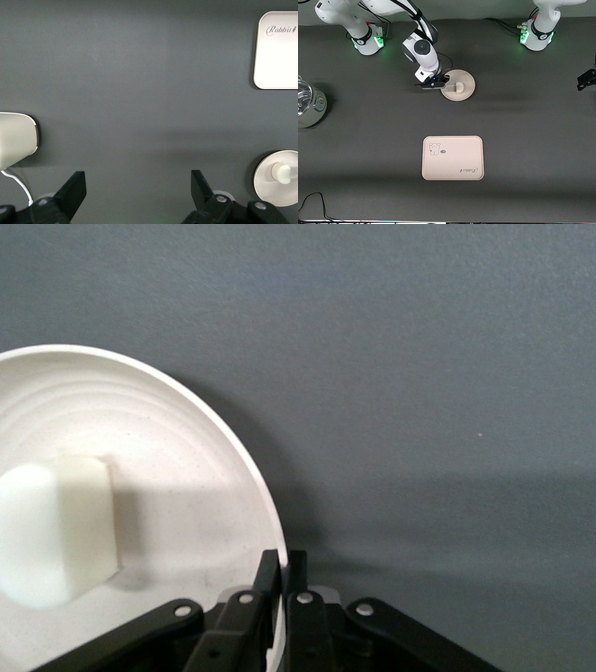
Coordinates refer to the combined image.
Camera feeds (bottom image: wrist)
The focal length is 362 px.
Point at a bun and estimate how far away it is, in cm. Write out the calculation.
Location: (57, 532)
Edge pixels: (58, 460), (58, 606)
Size in the image = 606 - 460 = 146 px
Real size: about 5.8 cm
Depth = focal length * real size / size in the image = 362 * 5.8 / 146 = 14.4 cm
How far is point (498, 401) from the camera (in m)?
0.15
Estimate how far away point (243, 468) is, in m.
0.16
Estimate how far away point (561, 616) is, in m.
0.16
